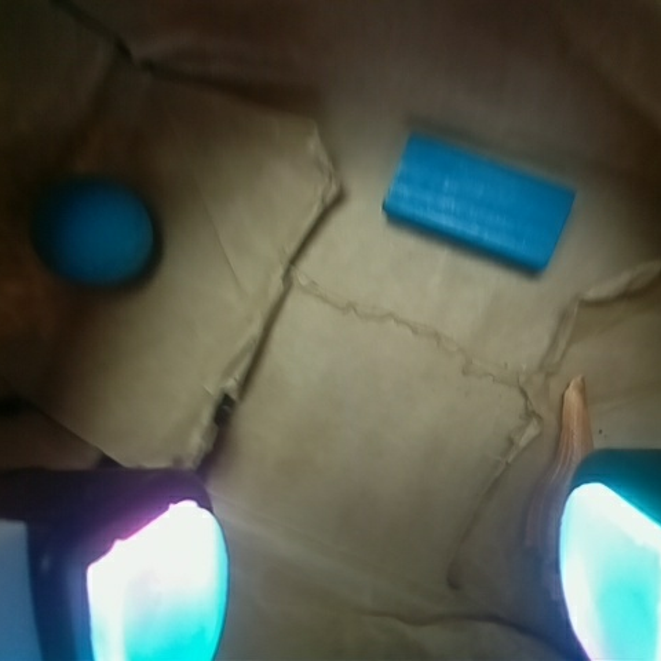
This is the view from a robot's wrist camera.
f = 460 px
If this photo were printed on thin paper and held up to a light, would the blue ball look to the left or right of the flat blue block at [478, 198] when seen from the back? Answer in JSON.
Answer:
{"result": "right"}
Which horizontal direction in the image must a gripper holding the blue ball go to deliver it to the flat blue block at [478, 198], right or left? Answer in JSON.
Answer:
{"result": "right"}
